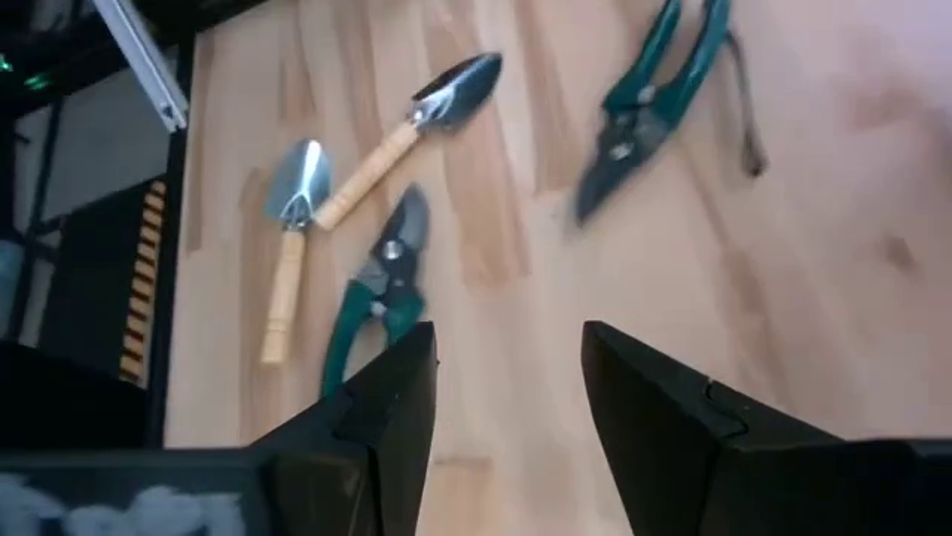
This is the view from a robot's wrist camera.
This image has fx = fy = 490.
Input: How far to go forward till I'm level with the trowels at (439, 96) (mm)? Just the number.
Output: 258
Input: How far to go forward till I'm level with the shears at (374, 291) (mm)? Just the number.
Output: 177
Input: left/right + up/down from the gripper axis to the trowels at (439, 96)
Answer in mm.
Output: left by 35 / up by 48
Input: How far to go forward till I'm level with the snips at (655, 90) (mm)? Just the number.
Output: 202
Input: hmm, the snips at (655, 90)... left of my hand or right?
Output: right
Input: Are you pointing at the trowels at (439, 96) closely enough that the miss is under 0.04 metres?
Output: No
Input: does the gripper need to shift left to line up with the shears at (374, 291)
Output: Yes
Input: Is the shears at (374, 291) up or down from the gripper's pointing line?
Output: down
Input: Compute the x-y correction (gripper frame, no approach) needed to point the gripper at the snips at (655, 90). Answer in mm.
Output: right by 94 / up by 53
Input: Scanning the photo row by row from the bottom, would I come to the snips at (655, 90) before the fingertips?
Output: No
